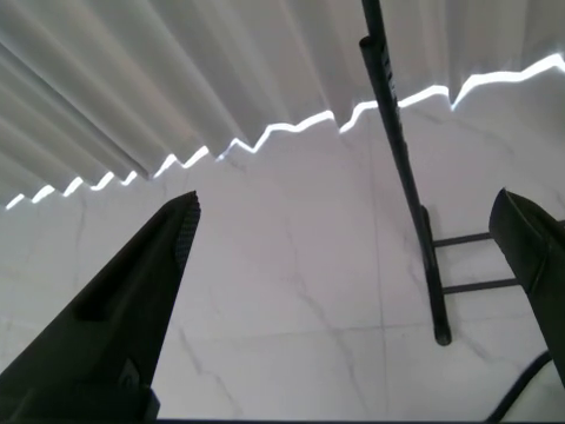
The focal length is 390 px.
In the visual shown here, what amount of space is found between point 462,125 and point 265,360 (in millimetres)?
982

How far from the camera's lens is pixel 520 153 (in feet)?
3.625

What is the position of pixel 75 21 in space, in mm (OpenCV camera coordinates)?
(-610, -566, 1182)

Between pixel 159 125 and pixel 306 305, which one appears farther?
pixel 159 125

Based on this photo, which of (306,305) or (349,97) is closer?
(306,305)

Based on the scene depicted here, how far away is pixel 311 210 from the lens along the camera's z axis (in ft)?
4.309

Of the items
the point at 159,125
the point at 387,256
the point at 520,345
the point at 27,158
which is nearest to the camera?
the point at 520,345

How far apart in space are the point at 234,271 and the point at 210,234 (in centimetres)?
20.2

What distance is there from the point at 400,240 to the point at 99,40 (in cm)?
111.2

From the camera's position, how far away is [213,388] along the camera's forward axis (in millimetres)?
1127

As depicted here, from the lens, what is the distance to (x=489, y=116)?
121.3cm

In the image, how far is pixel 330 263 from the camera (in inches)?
46.39

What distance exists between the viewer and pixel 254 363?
111.4 cm

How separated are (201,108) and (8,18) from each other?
604 mm

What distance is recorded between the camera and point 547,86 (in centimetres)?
117.5

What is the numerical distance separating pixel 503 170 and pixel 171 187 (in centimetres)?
126.7

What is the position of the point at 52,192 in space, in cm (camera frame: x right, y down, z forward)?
(-114.2, -9.7, 199.9)

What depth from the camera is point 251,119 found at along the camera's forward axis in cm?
151.0

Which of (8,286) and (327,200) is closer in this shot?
(327,200)

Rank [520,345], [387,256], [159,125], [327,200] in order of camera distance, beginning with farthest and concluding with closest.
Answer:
[159,125]
[327,200]
[387,256]
[520,345]

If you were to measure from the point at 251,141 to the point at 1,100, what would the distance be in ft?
3.046

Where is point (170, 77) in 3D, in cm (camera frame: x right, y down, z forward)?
(-37.8, -46.0, 133.5)

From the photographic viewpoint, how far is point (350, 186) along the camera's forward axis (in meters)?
1.298
